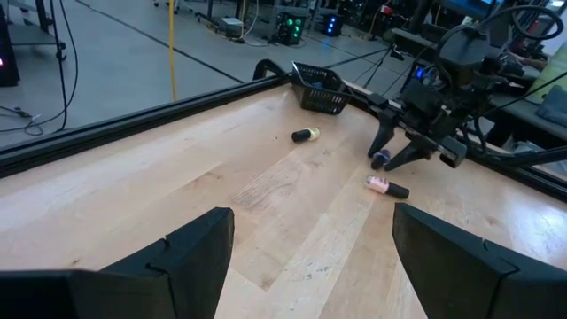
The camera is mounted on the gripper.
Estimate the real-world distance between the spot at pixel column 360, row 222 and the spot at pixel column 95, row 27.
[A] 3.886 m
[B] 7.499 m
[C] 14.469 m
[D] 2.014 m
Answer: [A]
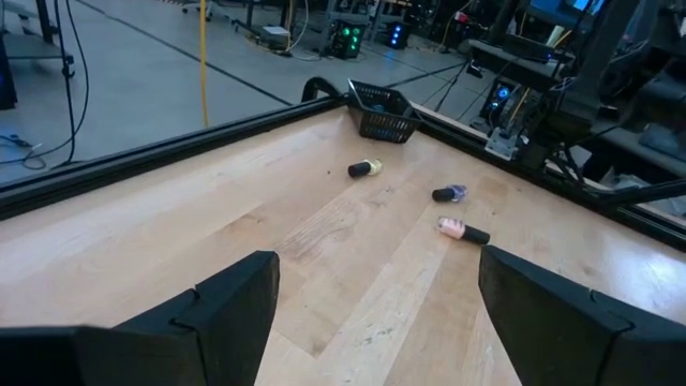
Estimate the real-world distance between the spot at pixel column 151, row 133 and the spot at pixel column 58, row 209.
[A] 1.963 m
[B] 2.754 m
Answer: [A]
